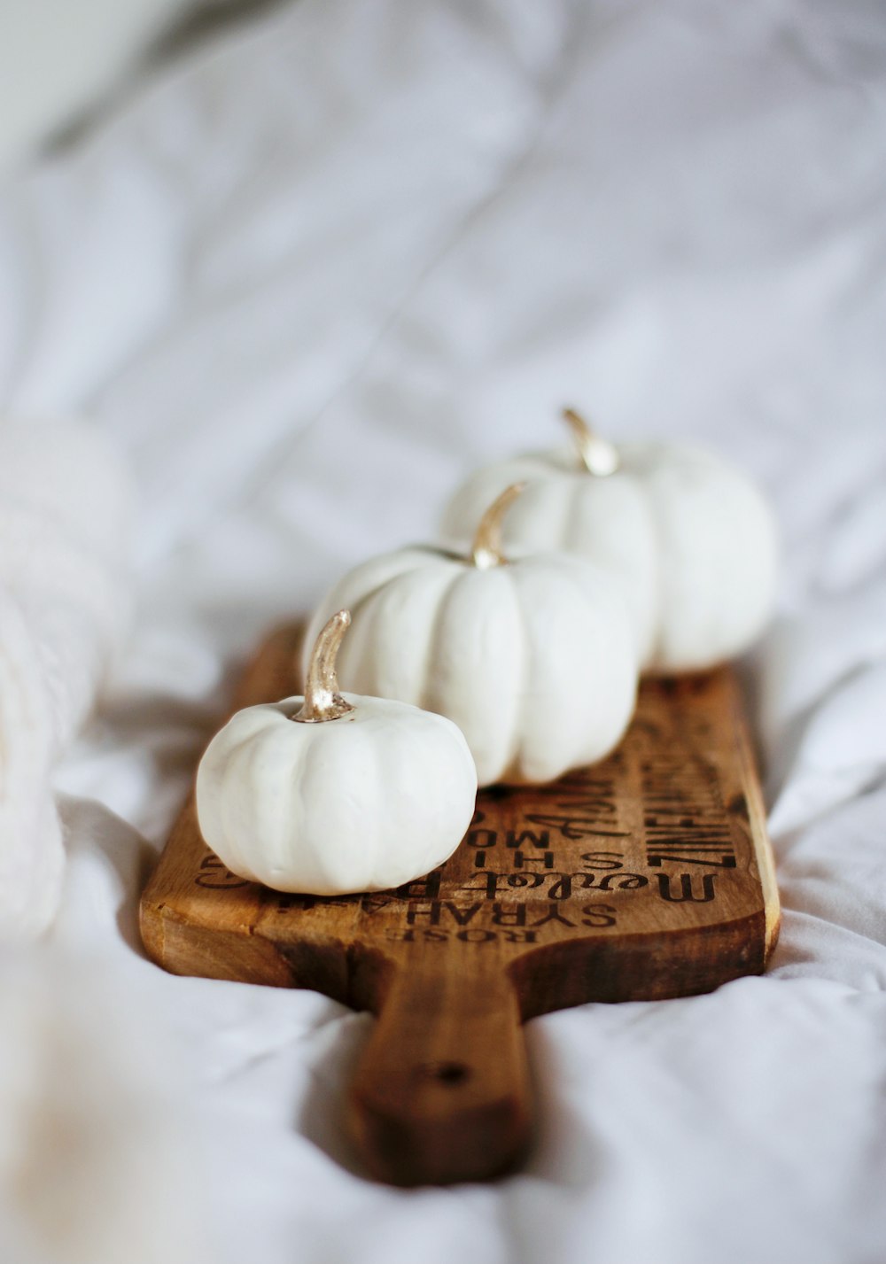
<question>Judging by the image, how wide do you think the wooden board handle is?
(a) 1.5 inches
(b) 0.8 inches</question>
<answer>(a) 1.5 inches</answer>
<question>The large white pumpkin @ (645, 538): how wide?
(a) 4.3 inches
(b) 2.5 inches</question>
<answer>(a) 4.3 inches</answer>
<question>Determine whether the wooden cutting board is narrower than 5 inches.
(a) Yes
(b) No</question>
<answer>(b) No</answer>
<question>What is the longest measurement of the pumpkin stem @ (325, 675)?
(a) 1.2 inches
(b) 2.4 inches
(c) 0.6 inches
(d) 4.5 inches</question>
<answer>(a) 1.2 inches</answer>
<question>Please determine how far apart the pumpkin stem @ (325, 675) and the wooden cutting board @ (501, 923) are.
(a) 3.2 inches
(b) 6.4 inches</question>
<answer>(a) 3.2 inches</answer>
<question>Can you tell how far the wooden board handle is from the camera?
(a) 27.5 inches
(b) 18.9 inches</question>
<answer>(b) 18.9 inches</answer>
